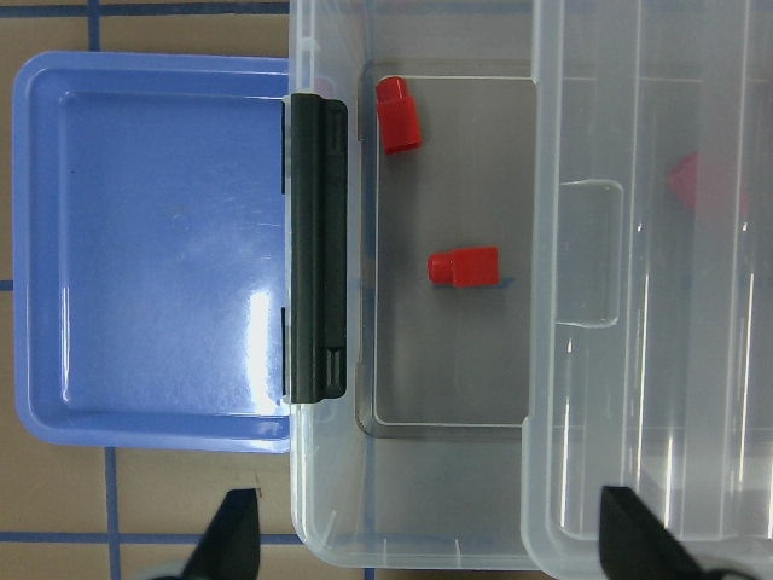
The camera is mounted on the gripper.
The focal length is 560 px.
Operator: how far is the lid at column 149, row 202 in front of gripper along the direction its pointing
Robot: 0.346 metres.
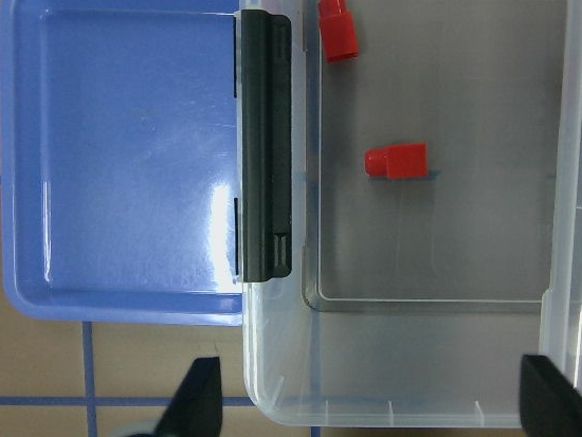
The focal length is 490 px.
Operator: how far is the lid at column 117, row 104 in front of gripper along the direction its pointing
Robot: 0.346 metres.
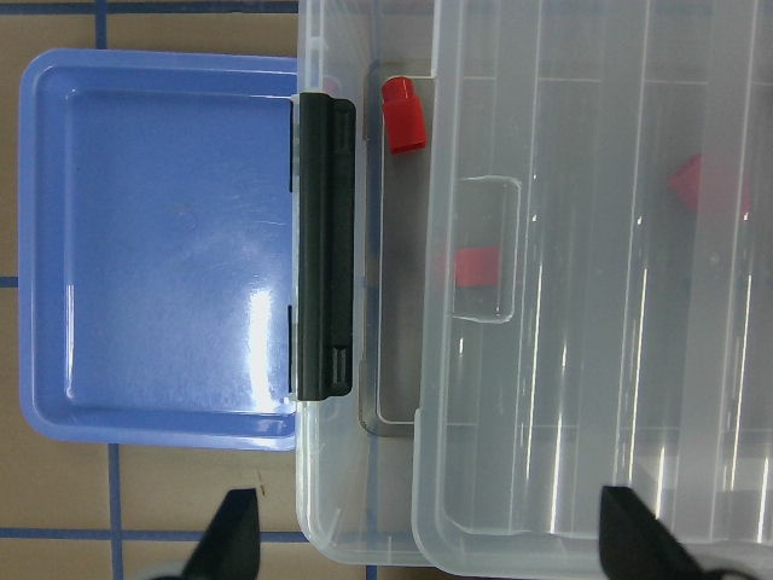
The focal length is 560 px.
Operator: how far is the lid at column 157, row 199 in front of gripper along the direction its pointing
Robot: 0.347 metres.
